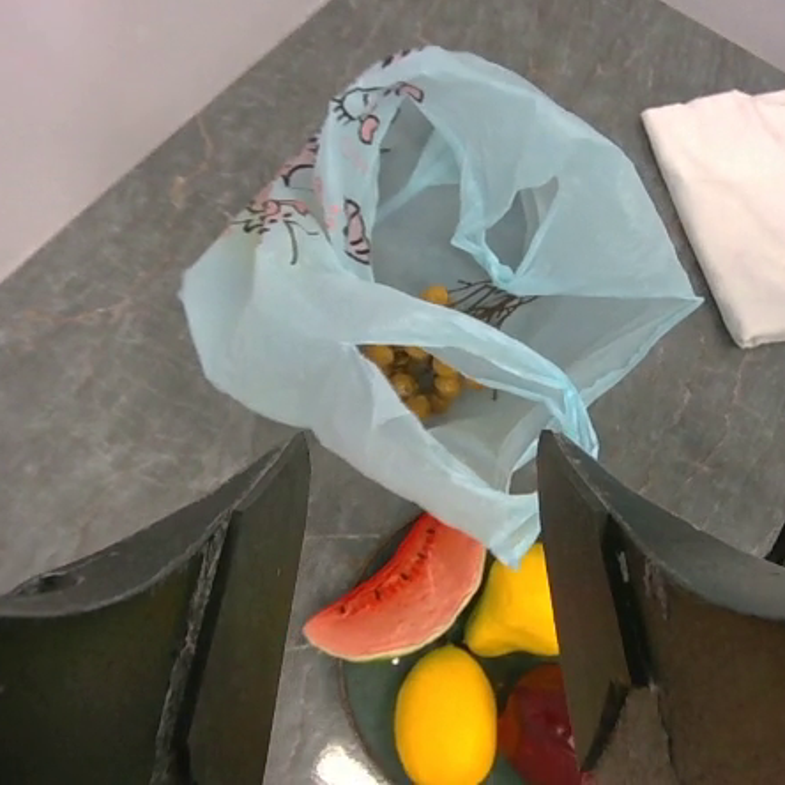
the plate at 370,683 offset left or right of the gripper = left by 4 cm
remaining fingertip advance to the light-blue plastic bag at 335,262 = 26 cm
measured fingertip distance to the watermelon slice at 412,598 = 35 cm
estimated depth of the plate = 48 cm
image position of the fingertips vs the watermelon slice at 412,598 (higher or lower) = higher
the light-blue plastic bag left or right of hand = left
